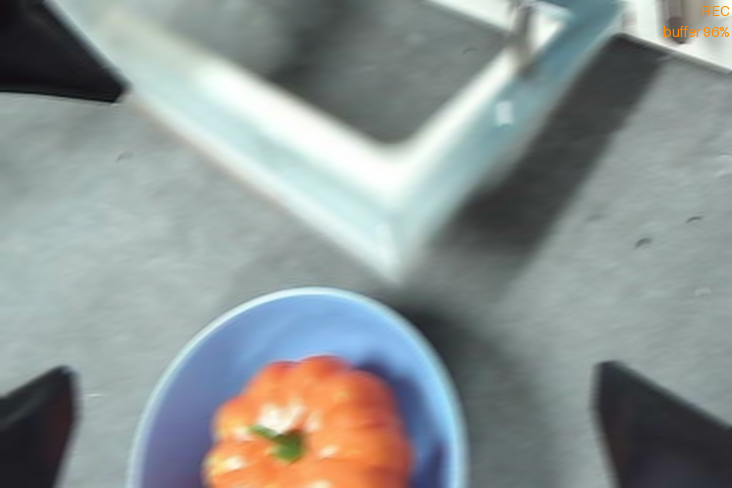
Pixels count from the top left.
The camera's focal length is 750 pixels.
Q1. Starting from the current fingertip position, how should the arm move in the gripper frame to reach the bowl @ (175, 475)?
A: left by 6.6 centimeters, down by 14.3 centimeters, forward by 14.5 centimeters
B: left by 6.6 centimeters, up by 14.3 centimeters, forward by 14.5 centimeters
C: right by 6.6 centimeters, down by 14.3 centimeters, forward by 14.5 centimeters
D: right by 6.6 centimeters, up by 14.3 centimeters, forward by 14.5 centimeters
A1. A

